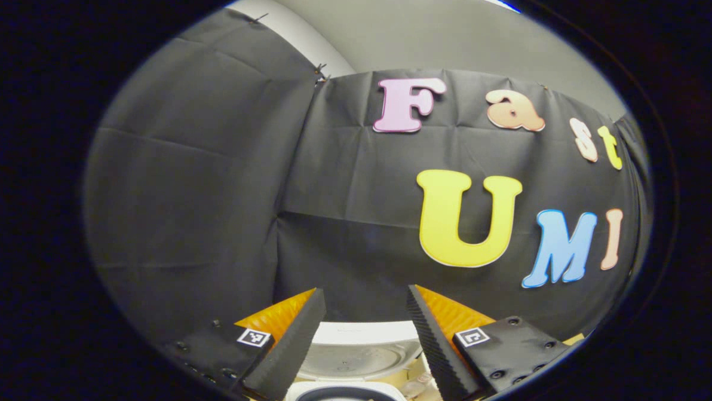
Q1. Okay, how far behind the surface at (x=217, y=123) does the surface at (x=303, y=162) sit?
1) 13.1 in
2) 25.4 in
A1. 1

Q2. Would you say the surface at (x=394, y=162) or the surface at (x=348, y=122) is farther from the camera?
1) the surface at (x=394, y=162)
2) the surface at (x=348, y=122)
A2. 2

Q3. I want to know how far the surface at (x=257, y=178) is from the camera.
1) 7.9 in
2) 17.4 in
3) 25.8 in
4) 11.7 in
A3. 3

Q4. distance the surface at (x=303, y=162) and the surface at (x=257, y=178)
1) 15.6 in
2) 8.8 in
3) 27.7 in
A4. 2

